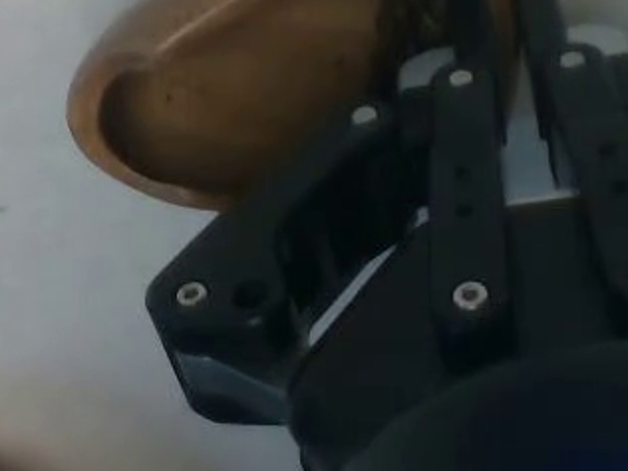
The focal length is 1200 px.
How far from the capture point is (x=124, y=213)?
32.2 centimetres

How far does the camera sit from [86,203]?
0.32 metres

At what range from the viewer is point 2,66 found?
0.29m

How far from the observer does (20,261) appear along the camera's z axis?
337 millimetres

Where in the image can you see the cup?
(261, 54)

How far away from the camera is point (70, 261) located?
0.34 m

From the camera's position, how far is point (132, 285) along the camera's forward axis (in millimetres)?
339

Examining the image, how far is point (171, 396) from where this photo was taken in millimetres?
369

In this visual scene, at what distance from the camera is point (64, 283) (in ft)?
1.12
